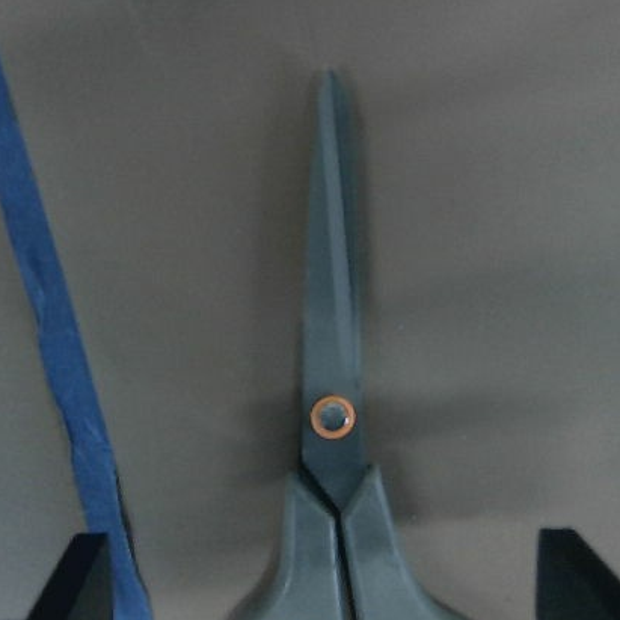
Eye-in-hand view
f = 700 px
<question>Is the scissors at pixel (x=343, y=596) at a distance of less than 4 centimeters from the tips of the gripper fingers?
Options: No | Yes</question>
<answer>Yes</answer>
